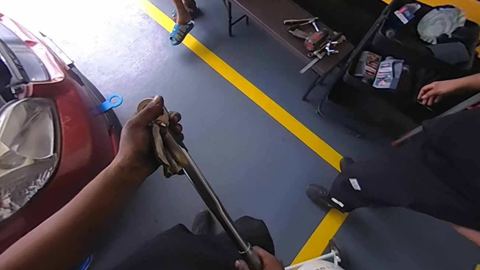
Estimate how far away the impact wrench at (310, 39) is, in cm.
131.0
